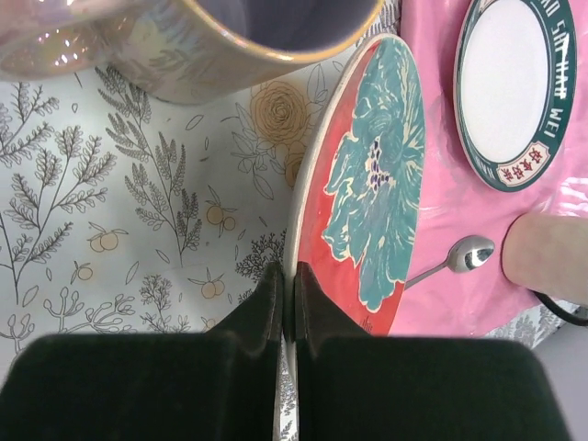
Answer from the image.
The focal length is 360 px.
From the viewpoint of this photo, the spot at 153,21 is 101 millimetres away.
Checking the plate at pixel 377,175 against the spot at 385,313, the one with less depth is the plate at pixel 377,175.
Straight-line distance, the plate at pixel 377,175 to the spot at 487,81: 177 millimetres.
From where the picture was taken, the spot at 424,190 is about 301 millimetres away.
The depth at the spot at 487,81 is 322 millimetres.
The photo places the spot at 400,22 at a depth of 270 millimetres.
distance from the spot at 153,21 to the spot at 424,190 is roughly 251 millimetres
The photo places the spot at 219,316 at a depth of 233 millimetres.
